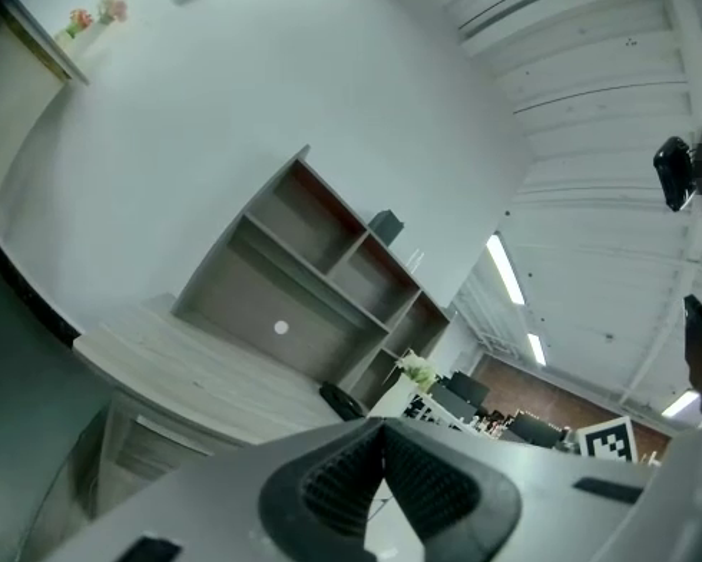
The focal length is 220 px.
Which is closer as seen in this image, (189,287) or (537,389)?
(189,287)

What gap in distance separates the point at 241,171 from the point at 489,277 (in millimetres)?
3493

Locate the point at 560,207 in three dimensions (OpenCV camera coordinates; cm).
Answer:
(181.4, -74.4, 137.9)

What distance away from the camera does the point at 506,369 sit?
14.841 ft

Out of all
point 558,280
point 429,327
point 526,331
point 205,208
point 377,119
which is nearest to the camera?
point 205,208

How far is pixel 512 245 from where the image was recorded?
7.282ft

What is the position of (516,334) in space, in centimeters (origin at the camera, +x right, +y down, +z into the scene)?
(349.3, 106.5, 367.6)

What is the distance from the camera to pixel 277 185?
680 mm

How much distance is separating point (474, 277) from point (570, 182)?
228.0 cm

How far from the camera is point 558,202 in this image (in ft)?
4.53

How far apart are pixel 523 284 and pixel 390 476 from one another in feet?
11.54

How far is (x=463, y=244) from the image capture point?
1.06 metres

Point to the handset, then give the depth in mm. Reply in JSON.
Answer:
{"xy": [343, 402], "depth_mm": 636}

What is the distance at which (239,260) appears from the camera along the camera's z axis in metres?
0.68

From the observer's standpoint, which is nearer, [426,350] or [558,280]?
[426,350]

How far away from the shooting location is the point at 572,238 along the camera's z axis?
4.827 feet

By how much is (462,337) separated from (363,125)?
4.88 metres

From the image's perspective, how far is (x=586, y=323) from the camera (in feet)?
6.42
